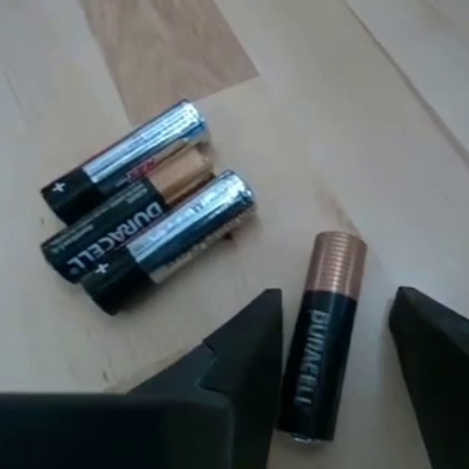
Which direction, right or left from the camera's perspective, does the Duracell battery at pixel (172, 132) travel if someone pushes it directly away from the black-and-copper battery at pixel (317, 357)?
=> Left
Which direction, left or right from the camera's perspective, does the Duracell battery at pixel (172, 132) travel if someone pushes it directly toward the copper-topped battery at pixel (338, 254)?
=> Right
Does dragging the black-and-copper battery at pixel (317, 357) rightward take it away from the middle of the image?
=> Yes
